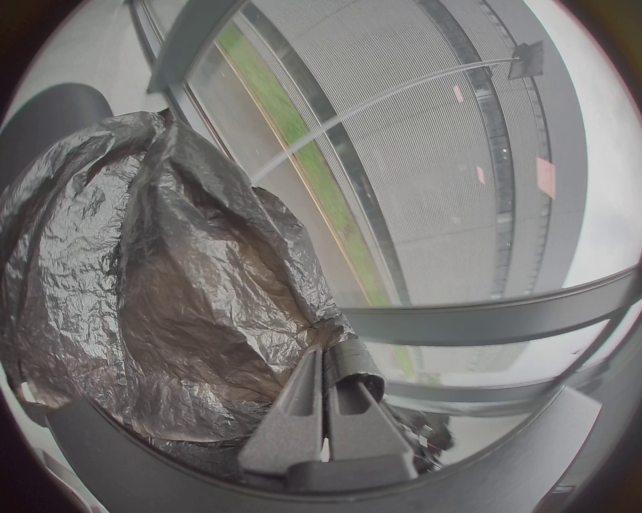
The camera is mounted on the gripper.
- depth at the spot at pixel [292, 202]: 61 centimetres.
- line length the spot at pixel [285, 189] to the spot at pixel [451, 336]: 85 centimetres.
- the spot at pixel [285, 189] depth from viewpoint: 59 centimetres.
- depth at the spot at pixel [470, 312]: 57 centimetres.
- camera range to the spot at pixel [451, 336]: 55 centimetres.
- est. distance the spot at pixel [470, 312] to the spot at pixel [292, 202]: 85 centimetres.
